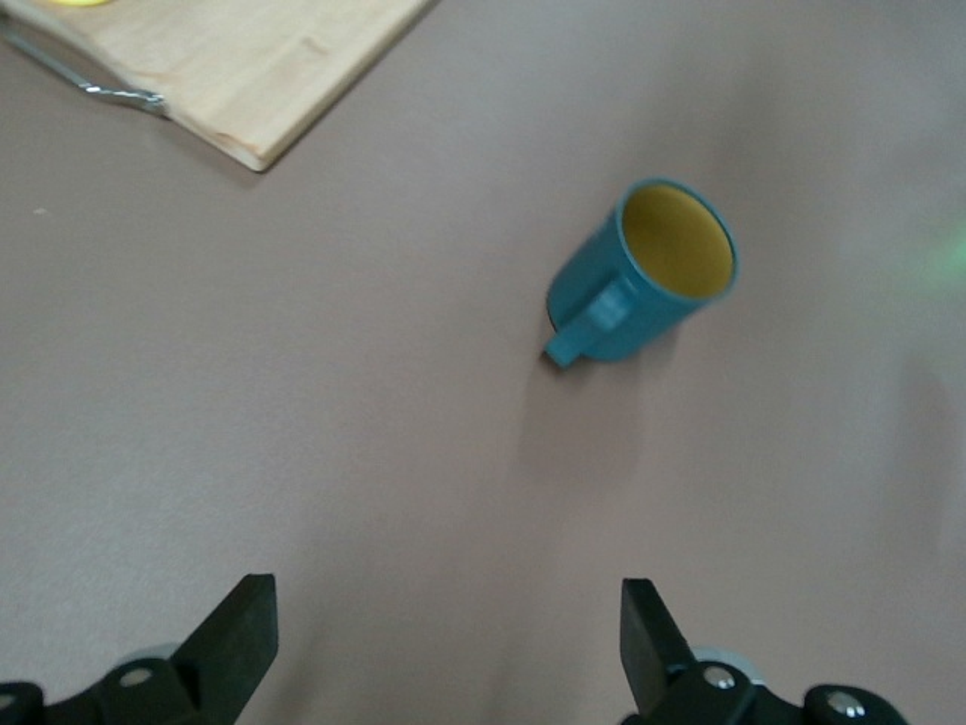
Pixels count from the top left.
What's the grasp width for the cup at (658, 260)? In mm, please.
69 mm.

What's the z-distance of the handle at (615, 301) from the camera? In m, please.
0.310 m.

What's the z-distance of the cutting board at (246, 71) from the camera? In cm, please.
35.7 cm.

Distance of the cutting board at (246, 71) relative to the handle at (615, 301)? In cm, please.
26.5 cm.

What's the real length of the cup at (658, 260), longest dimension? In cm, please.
11.6 cm.

